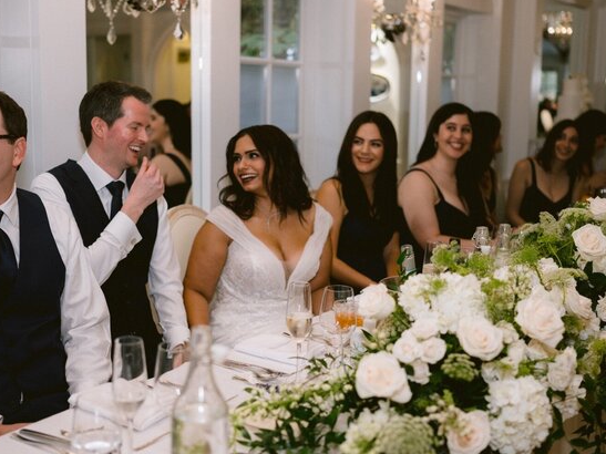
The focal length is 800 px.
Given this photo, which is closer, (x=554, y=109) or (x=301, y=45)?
(x=301, y=45)

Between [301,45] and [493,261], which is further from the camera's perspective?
[301,45]

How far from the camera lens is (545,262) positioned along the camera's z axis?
221 centimetres

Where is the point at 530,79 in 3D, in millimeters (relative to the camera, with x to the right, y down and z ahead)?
(2205, -1438, 7854)

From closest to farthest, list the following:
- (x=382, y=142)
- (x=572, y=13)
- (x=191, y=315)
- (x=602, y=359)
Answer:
(x=602, y=359) < (x=191, y=315) < (x=382, y=142) < (x=572, y=13)

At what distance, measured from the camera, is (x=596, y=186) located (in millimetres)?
6203

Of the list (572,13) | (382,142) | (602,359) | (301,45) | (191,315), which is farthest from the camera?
(572,13)

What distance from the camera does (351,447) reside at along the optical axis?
54.5 inches

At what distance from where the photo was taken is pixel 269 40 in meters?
4.81

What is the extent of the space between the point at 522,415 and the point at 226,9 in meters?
3.04

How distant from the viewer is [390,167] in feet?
13.2

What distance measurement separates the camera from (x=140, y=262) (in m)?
2.97

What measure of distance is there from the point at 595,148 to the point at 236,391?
15.5ft

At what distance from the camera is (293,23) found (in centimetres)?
505

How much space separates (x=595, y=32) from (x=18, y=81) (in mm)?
8141

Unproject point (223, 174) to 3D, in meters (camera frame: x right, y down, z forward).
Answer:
(-0.42, -0.28, 4.18)

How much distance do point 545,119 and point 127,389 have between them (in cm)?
899

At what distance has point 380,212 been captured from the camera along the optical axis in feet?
13.2

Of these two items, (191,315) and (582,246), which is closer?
(582,246)

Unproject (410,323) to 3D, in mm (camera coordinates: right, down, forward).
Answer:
(227, 205, 1706)

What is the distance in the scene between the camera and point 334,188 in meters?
3.95

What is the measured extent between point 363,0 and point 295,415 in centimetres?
402

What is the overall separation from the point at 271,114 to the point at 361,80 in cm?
70
